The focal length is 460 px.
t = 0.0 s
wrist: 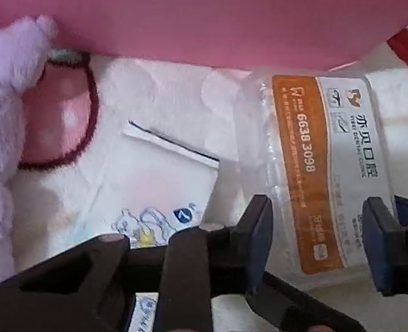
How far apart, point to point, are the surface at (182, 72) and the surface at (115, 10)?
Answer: A string stretched from the surface at (182, 72) to the surface at (115, 10) would measure 5.3 cm.
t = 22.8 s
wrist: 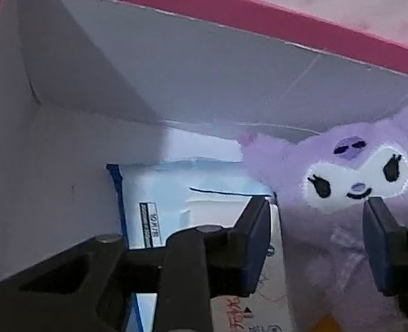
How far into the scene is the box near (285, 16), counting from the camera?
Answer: The photo places the box near (285, 16) at a depth of 15.2 cm.
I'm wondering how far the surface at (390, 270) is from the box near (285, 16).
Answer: Measured point to point, the box near (285, 16) and the surface at (390, 270) are 9.5 cm apart.
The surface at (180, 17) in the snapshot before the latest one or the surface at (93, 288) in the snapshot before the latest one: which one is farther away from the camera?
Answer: Comparing the surface at (180, 17) in the snapshot before the latest one with the surface at (93, 288) in the snapshot before the latest one, the object at greater depth is the surface at (180, 17) in the snapshot before the latest one.
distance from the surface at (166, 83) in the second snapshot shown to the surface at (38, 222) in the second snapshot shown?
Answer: The estimated distance from the surface at (38, 222) in the second snapshot shown to the surface at (166, 83) in the second snapshot shown is 9.0 cm.
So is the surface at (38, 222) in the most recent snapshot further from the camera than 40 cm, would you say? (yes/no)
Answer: No
